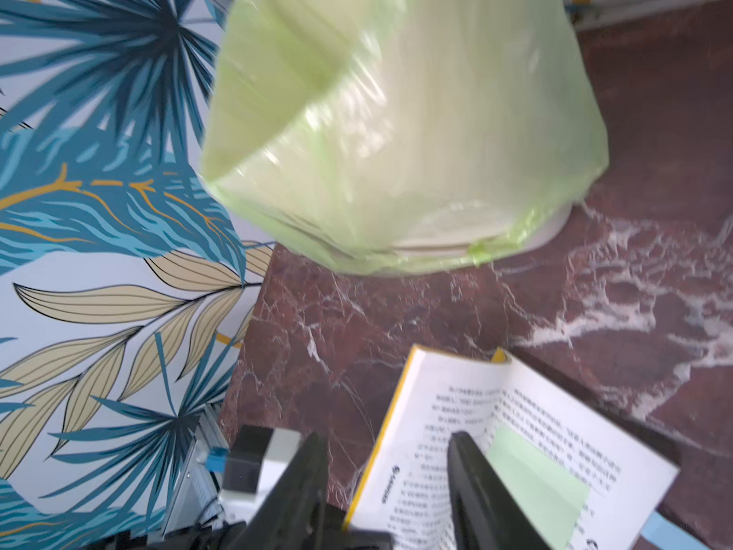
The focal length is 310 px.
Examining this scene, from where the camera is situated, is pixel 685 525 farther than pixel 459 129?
Yes

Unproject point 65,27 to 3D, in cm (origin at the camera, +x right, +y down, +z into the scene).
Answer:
(-42.0, -32.3, 45.5)

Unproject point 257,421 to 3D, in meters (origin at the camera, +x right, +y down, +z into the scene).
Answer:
(-0.196, 0.249, 0.584)

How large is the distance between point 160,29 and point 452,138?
2.048 ft

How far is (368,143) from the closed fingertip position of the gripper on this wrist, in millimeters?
109

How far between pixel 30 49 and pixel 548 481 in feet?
2.54

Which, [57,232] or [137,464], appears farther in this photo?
[137,464]

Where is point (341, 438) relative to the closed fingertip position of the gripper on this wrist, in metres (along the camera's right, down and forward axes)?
(-0.040, 0.162, 0.341)

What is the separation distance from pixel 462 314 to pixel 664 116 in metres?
0.25

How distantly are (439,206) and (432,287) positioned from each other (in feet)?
0.75

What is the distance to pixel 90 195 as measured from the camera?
51.7 centimetres

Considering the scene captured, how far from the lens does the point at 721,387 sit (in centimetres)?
20.4

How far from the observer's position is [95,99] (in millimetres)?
493

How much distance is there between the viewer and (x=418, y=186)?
0.488ft

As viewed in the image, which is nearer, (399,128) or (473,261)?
(399,128)

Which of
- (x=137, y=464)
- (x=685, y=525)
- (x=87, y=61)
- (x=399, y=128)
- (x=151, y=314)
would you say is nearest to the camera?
(x=399, y=128)

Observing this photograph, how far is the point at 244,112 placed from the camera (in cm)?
25.1

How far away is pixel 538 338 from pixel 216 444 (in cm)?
66.0

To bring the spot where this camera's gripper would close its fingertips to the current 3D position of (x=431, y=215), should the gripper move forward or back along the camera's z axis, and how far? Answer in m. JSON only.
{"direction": "forward", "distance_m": 0.078}

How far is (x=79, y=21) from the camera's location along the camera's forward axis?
1.512 feet

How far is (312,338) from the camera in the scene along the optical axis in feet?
1.72

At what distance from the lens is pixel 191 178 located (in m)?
0.60

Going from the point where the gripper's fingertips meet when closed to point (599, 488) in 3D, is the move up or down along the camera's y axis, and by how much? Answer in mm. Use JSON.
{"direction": "down", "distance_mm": 104}

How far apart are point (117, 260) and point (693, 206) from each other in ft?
2.51

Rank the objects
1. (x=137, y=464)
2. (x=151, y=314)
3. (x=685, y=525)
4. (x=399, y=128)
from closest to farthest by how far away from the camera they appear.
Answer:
(x=399, y=128) → (x=685, y=525) → (x=151, y=314) → (x=137, y=464)

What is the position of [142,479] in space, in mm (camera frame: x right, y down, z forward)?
(-466, 400, 687)

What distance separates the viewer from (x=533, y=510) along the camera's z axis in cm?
25.5
